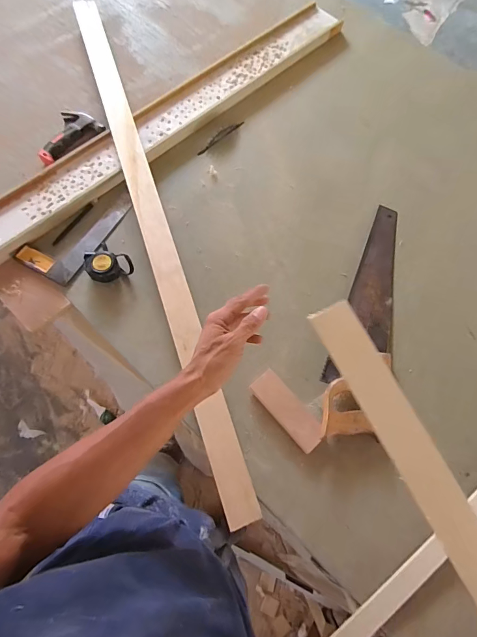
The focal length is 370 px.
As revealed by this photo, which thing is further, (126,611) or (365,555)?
(365,555)

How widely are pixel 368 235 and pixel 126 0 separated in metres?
0.930

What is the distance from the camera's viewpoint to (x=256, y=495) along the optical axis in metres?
0.605

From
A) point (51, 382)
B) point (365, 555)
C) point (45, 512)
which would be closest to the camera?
point (45, 512)

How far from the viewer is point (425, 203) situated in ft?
2.813

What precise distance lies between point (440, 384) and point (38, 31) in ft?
4.166

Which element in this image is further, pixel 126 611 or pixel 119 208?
pixel 119 208

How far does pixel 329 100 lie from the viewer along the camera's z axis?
2.996 ft

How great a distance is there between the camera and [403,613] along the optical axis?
54.6cm

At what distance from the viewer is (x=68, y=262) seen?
0.742 metres

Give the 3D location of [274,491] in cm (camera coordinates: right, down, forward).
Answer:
(6.0, 29.1, 62.1)

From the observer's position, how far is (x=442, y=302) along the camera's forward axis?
0.749 meters

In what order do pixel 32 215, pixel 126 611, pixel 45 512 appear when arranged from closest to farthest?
1. pixel 126 611
2. pixel 45 512
3. pixel 32 215

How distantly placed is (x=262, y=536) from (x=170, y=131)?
1.240 meters

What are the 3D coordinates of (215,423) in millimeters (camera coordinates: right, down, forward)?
(-39, 178, 627)

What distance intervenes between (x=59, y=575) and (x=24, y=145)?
2.870 ft

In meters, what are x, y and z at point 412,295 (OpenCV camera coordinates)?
(0.361, -0.047, 0.759)

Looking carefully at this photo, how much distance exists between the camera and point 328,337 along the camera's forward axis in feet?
1.641

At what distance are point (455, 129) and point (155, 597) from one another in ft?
3.643

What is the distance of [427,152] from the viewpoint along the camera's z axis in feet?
2.932

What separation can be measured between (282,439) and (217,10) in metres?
1.152

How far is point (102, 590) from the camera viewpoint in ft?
1.030

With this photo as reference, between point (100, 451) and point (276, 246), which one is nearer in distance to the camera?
point (100, 451)
